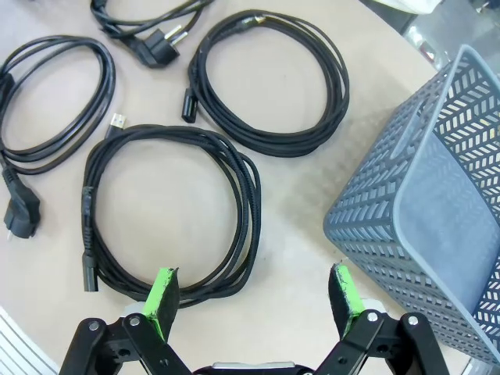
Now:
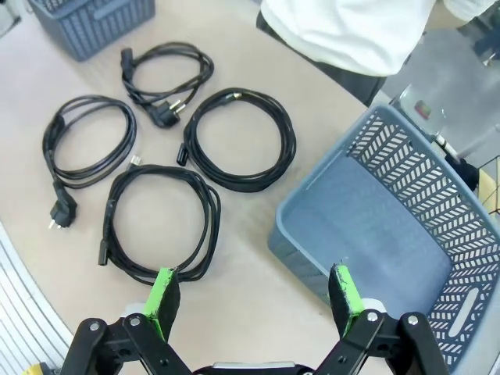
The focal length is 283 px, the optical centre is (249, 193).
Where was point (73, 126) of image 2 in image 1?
[24, 84]
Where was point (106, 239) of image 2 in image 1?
[90, 251]
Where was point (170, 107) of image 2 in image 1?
[165, 36]
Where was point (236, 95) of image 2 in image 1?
[258, 19]
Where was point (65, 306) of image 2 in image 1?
[52, 344]
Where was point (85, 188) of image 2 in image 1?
[48, 172]
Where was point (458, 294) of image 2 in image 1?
out of view
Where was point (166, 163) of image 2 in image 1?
[164, 121]
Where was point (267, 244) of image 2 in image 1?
[323, 231]
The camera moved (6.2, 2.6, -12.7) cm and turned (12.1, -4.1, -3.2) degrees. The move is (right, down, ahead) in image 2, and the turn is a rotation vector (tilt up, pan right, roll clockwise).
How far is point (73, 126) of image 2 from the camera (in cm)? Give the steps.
Match in image 1: (24, 84)
Lens distortion: too large to triangulate
Depth by eye ≈ 40.1 cm
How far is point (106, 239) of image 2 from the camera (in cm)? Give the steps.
Match in image 1: (90, 251)
Lens distortion: too large to triangulate
Depth by eye ≈ 33.1 cm
